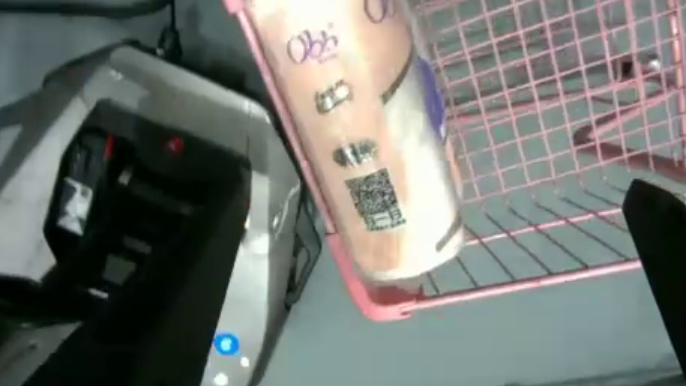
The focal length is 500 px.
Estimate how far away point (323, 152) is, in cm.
29.9
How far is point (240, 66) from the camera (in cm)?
99.1
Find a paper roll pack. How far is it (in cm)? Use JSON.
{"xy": [365, 123], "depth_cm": 28.6}
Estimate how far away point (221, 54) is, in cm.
97.9
